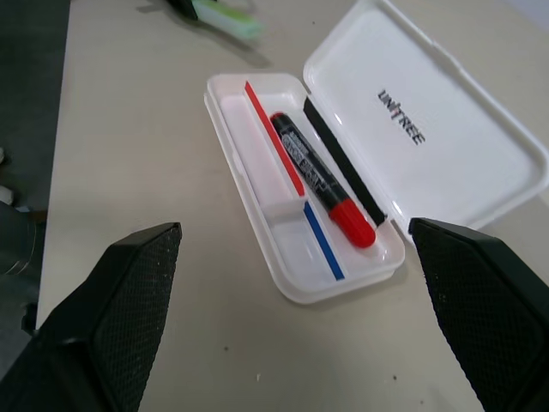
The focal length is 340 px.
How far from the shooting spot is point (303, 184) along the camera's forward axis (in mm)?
270

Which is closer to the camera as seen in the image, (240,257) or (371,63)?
(240,257)

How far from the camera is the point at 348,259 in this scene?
232 millimetres

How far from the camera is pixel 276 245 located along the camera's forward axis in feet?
0.749

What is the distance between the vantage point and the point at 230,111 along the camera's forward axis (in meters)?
0.302

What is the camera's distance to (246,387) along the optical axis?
16.9cm

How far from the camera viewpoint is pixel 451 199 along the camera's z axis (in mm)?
234

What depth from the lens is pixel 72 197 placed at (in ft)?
0.734

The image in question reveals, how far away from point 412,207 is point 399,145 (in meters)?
0.051

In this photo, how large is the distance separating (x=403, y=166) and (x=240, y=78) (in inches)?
6.39

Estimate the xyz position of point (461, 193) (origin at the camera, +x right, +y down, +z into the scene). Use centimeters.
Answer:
(13.0, -0.9, 23.0)

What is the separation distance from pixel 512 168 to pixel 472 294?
177mm

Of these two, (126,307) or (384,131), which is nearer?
(126,307)

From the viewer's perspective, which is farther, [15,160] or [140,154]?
[15,160]

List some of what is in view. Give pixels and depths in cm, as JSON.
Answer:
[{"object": "case", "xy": [445, 146], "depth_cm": 24.1}]

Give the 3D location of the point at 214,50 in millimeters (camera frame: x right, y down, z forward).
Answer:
(-57, -161, 348)

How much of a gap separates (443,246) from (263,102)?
262 millimetres

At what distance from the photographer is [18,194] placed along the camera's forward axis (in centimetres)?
88.3
